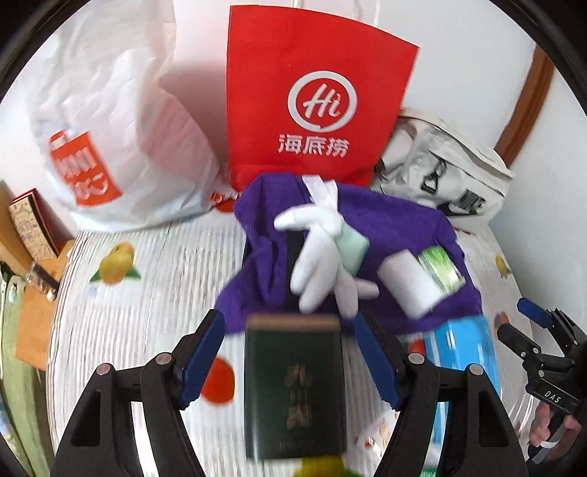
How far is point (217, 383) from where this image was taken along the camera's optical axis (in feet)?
0.622

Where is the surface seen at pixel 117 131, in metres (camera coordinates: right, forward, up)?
(-0.149, 0.130, 0.107)

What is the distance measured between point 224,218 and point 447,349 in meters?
0.331

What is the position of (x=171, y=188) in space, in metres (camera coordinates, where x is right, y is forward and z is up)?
(-0.137, 0.229, 0.078)

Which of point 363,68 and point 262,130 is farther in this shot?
point 262,130

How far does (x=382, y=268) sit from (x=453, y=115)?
1.427ft

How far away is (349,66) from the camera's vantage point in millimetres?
183

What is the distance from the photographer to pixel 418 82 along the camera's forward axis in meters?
0.284

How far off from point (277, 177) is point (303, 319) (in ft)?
0.686

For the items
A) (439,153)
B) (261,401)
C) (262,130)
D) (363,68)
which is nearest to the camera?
(261,401)

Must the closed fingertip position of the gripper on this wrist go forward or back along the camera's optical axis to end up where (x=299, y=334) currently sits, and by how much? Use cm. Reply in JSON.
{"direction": "forward", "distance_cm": 3.9}

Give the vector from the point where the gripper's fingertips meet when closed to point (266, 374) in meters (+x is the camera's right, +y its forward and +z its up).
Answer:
(-0.017, 0.019, -0.053)

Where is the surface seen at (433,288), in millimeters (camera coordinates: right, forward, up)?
(177, 236, -41)

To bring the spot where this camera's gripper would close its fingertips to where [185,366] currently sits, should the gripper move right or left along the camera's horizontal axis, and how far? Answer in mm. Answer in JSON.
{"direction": "left", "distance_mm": 39}

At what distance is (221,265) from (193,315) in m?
0.070

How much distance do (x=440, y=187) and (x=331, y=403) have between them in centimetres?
35.7

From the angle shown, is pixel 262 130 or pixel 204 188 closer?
pixel 262 130

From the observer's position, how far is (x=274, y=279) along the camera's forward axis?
25.4 centimetres

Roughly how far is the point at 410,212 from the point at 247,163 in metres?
0.273

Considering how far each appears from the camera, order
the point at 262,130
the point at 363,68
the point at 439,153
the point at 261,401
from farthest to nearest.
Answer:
the point at 439,153 → the point at 262,130 → the point at 363,68 → the point at 261,401

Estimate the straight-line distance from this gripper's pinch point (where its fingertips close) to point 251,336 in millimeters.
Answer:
54

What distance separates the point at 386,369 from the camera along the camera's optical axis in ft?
0.238

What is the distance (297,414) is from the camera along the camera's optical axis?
0.441 feet

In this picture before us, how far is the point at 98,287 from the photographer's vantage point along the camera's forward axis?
0.698 feet

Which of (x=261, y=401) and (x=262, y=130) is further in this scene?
(x=262, y=130)

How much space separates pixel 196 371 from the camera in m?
0.075

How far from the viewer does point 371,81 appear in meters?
0.199
